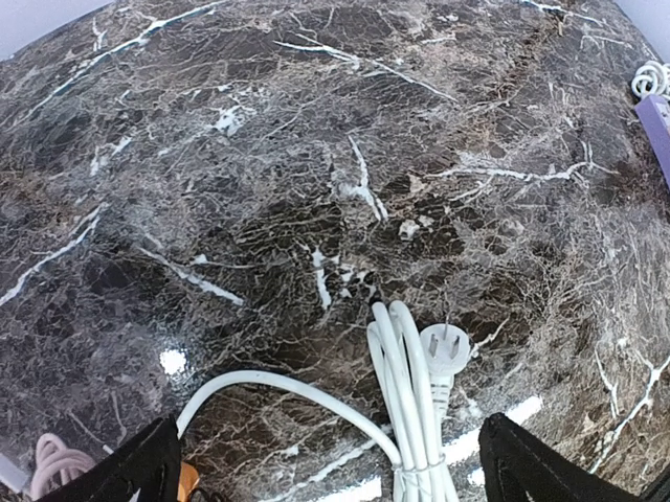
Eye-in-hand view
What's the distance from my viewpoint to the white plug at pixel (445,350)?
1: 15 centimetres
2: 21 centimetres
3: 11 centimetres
2

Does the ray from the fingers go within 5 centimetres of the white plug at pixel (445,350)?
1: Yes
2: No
2

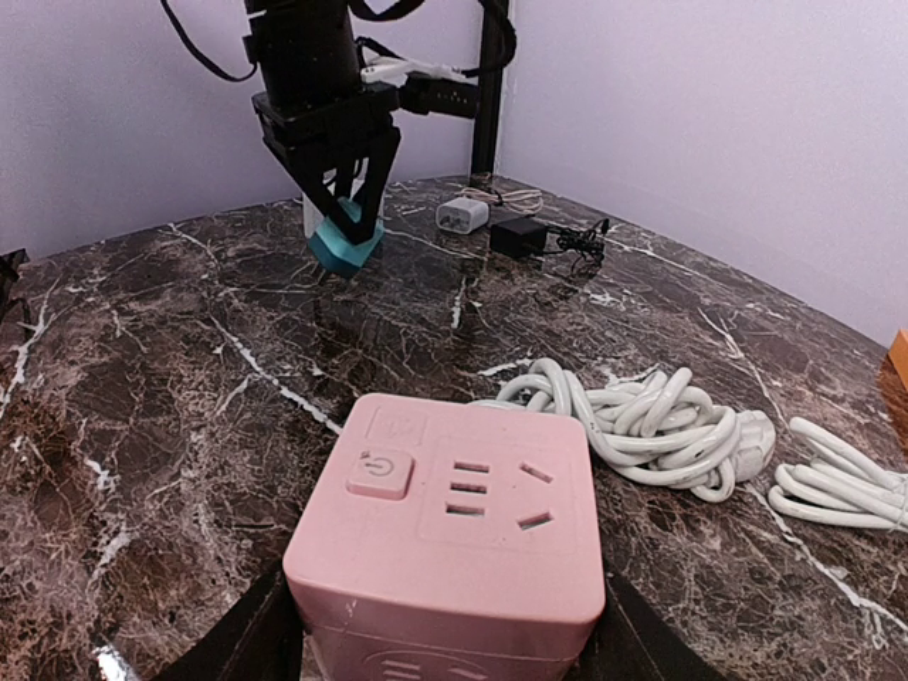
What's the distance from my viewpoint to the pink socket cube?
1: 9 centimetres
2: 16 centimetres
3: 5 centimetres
1

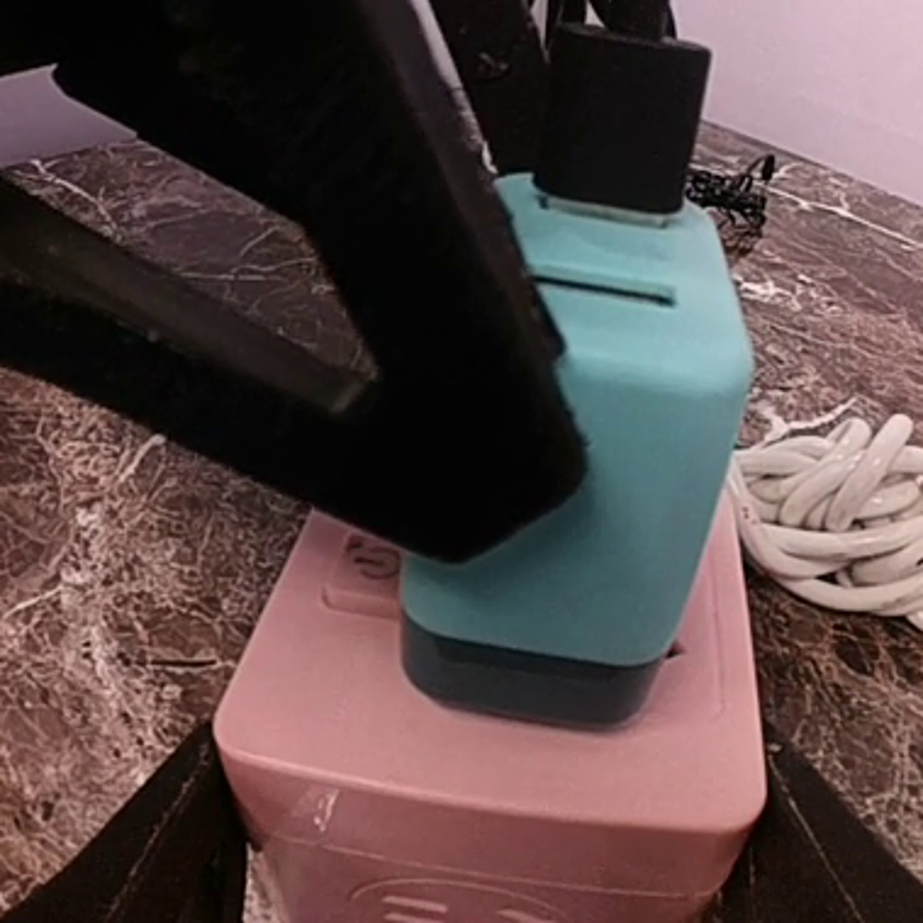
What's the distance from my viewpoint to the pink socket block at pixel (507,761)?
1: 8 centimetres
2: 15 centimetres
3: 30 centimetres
1

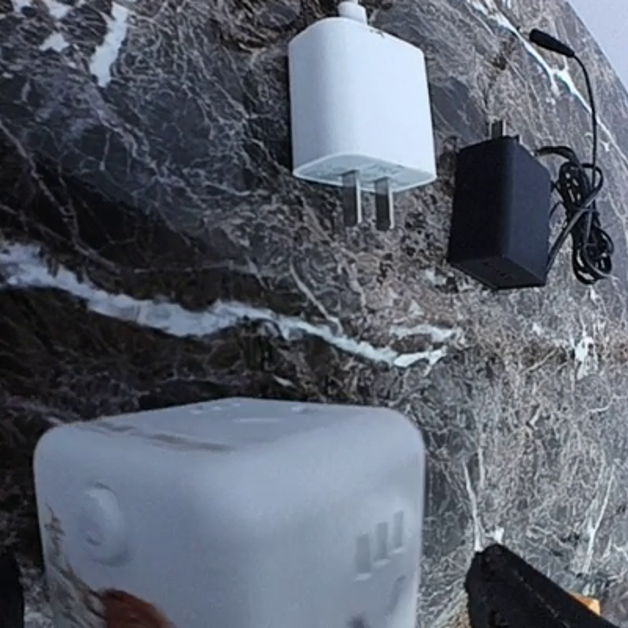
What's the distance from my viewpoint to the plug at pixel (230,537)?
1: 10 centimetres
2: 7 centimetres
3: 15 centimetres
2

